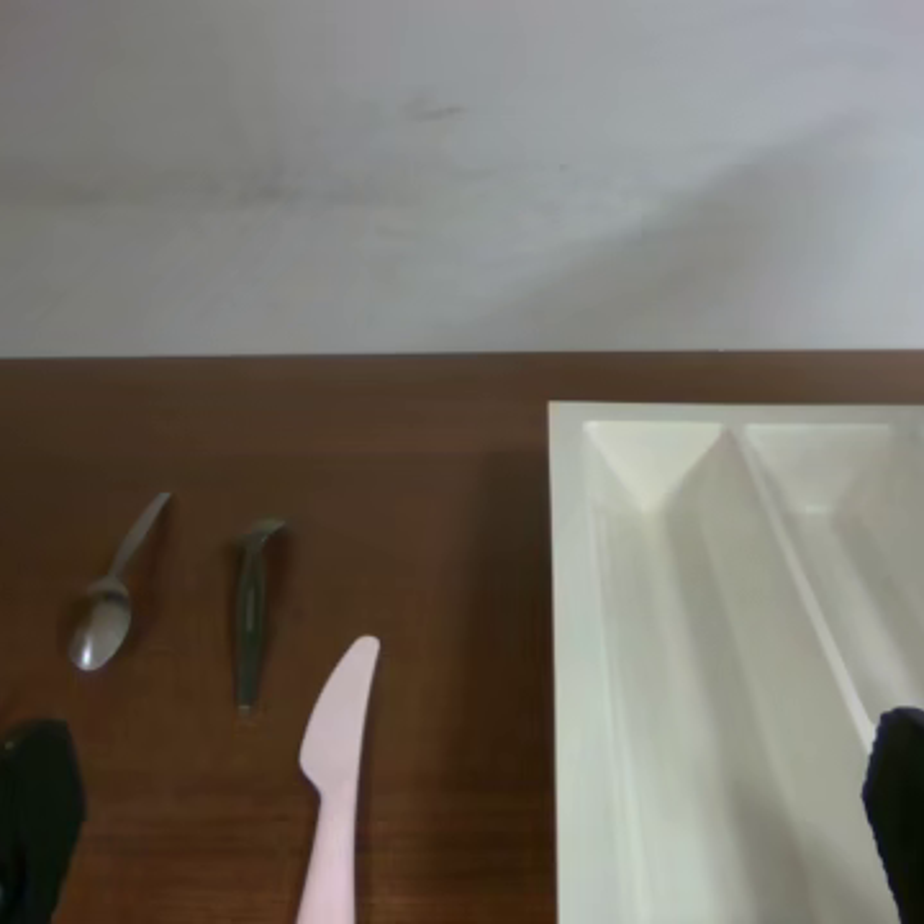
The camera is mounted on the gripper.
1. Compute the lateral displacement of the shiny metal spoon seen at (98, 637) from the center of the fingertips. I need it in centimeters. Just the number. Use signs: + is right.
-16.2
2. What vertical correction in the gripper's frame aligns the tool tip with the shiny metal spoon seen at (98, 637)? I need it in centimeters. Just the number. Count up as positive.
-14.9
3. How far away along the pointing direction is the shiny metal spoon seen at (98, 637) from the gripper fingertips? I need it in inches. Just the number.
8.4
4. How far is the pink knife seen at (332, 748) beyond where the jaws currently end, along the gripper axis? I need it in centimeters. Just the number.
15.7
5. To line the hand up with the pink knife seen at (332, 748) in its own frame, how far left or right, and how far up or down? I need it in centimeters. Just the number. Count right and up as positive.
[-5.4, -15.6]
